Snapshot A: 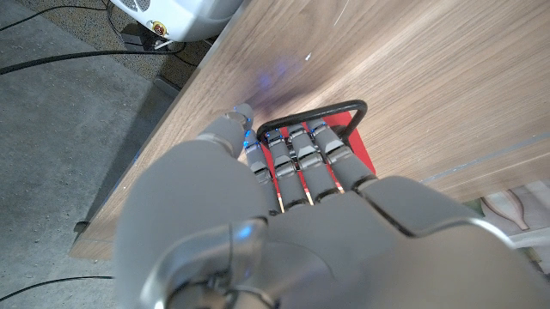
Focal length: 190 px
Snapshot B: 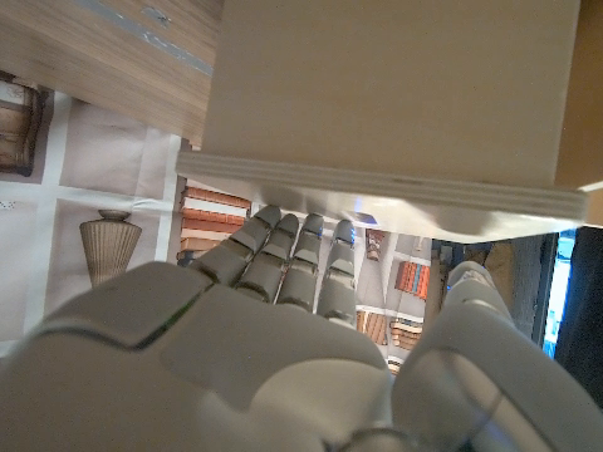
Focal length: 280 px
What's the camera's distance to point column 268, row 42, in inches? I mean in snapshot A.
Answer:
About 6.6 inches
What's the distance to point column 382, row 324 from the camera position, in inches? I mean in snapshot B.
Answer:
About 42.7 inches
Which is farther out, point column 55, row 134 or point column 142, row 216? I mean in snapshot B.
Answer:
Point column 142, row 216
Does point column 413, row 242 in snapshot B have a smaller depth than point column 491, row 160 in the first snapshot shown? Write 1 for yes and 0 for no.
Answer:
0
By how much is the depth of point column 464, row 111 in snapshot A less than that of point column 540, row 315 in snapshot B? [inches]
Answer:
72.1 inches
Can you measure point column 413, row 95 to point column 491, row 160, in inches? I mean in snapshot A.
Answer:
About 12.1 inches
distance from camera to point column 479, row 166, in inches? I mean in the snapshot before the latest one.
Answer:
About 15.5 inches
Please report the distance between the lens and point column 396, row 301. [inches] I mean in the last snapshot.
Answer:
About 44.6 inches
